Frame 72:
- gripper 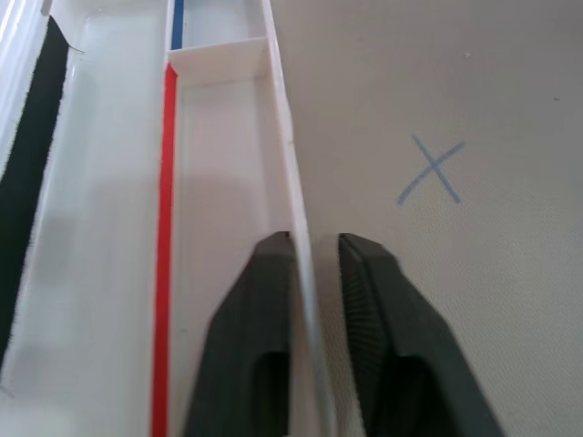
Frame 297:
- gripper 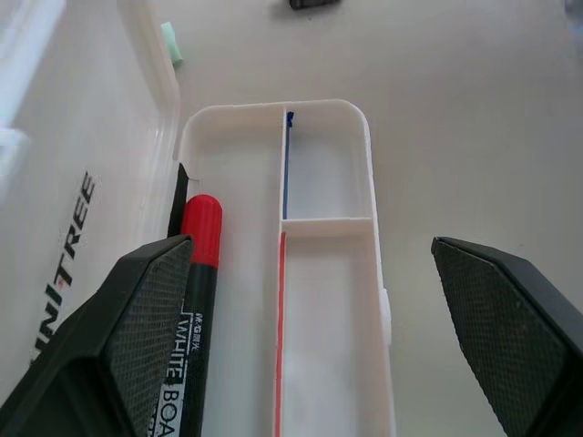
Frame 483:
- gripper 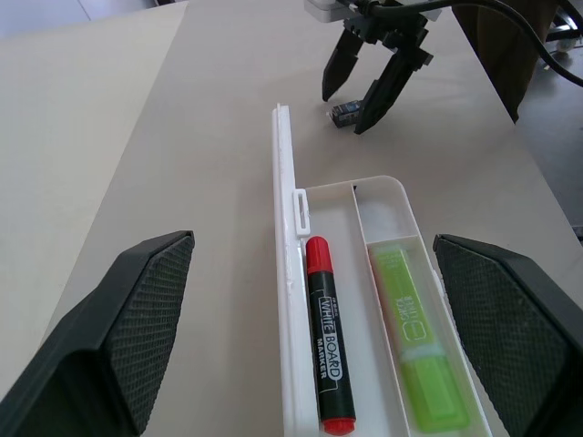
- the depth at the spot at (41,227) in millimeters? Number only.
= 319
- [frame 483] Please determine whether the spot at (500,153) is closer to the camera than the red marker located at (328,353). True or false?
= false
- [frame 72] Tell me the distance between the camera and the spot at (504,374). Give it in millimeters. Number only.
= 90
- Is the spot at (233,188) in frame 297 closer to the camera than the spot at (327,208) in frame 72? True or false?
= false
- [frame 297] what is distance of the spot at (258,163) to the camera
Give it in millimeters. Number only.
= 191
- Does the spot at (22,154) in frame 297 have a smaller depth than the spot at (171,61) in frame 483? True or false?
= true
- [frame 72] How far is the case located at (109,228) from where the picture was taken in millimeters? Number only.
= 113
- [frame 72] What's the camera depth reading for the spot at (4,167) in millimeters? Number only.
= 106
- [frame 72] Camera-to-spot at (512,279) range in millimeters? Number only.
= 100
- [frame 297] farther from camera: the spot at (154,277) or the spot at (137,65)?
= spot at (137,65)
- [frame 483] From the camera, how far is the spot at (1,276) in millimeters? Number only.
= 289
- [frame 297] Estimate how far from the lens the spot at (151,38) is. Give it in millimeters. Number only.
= 164
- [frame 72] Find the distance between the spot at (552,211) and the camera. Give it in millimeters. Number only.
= 107
